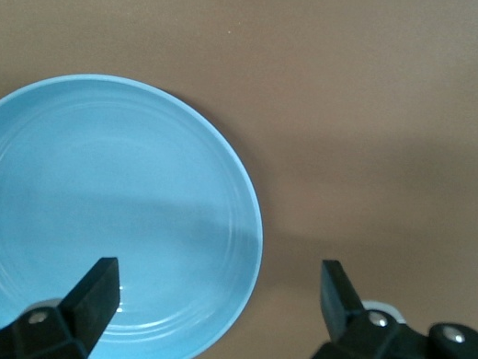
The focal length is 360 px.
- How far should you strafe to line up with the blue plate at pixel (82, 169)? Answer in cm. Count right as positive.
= -9.6
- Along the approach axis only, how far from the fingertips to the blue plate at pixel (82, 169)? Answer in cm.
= 7.2
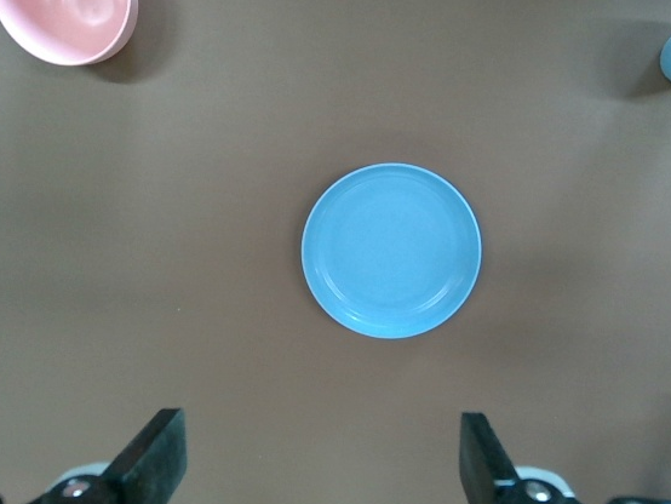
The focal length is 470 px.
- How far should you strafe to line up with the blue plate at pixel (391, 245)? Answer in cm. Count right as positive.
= +5.3
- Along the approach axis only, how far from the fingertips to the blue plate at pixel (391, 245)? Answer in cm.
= 38.0
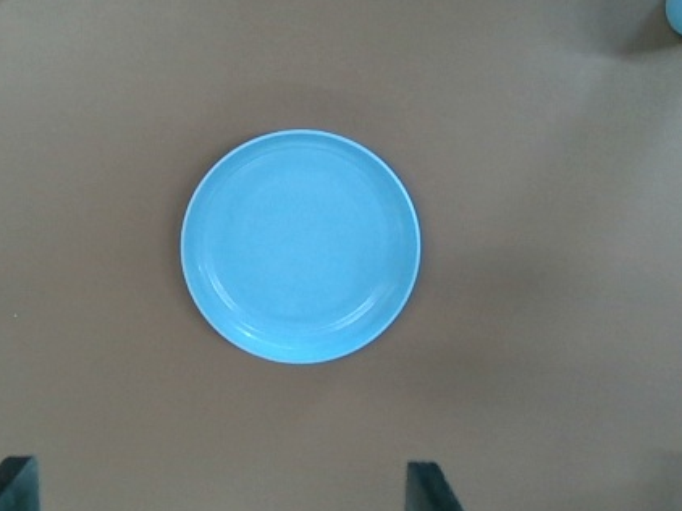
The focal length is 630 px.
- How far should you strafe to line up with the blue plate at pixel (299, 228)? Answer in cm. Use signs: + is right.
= +4.1
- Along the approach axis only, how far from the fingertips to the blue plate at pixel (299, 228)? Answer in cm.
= 37.9
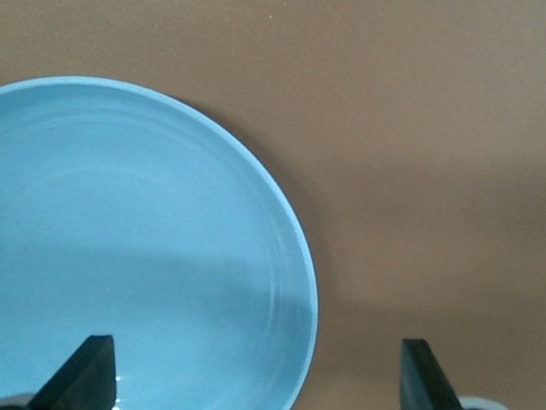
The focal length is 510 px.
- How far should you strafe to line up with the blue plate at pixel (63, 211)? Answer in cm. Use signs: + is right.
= -9.6
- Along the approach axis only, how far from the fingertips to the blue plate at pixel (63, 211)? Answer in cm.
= 7.2
